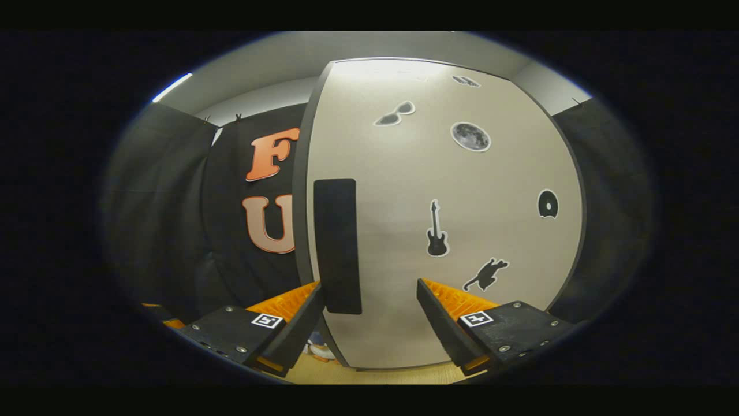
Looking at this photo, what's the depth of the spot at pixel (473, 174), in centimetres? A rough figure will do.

The camera is 15 cm from the spot at pixel (473, 174).

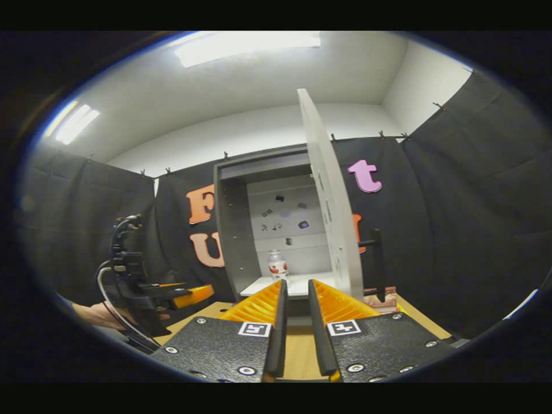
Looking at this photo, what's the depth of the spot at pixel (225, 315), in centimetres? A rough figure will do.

The camera is 8 cm from the spot at pixel (225, 315).

